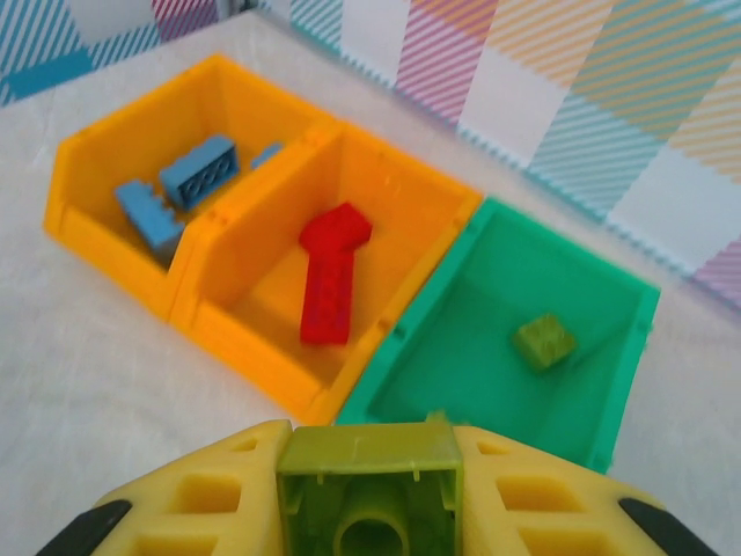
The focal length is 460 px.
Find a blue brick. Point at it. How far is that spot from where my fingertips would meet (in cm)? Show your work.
Where the fingertips would meet: pixel (372, 451), depth ≈ 9.3 cm
Blue brick: pixel (197, 174), depth ≈ 35.7 cm
Ahead = object depth - fingertip depth = 35.7 - 9.3 = 26.4 cm
Right of the fingertips ≈ -13.3 cm
Down from the fingertips ≈ -11.8 cm
Distance = √(ahead² + right² + down²) = √(26.4² + (-13.3)² + (-11.8)²) = 31.8 cm
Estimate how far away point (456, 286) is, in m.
0.34
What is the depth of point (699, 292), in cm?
39.3
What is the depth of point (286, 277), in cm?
33.9
